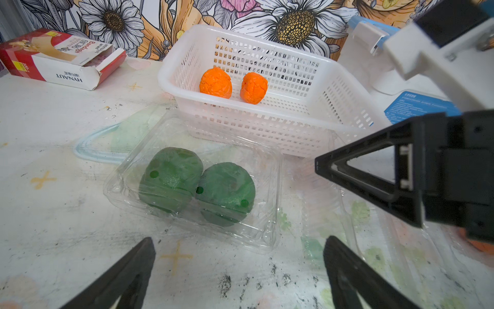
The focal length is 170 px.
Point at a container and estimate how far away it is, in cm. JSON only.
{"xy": [253, 229], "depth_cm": 22.2}
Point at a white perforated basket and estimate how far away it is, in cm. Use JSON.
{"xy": [316, 100], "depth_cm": 43.7}
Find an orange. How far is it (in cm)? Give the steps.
Location: (215, 85)
Opposite edges: (201, 78), (231, 85)
Apparent size = sqrt((231 - 201)**2 + (85 - 78)**2) = 31 px
True size ~ 5.9 cm
Distance = focal length * true size / apparent size = 170 * 5.9 / 31 = 32.4 cm
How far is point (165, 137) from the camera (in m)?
0.29
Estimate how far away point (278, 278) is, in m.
0.19
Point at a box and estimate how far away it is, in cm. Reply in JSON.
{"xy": [50, 56], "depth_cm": 30.0}
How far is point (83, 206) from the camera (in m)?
0.20
